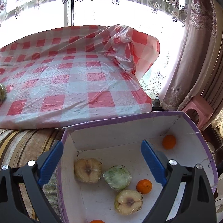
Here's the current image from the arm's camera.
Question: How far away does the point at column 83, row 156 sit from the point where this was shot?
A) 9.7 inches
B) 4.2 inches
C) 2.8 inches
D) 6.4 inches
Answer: A

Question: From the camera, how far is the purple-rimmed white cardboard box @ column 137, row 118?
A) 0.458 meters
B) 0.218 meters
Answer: B

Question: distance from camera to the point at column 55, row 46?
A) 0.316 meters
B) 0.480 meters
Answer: B

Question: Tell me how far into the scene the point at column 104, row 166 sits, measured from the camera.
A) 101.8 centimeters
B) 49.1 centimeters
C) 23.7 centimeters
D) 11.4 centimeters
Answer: C

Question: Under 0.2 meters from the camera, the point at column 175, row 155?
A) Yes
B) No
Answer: B

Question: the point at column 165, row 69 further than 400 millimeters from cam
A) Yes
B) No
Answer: A

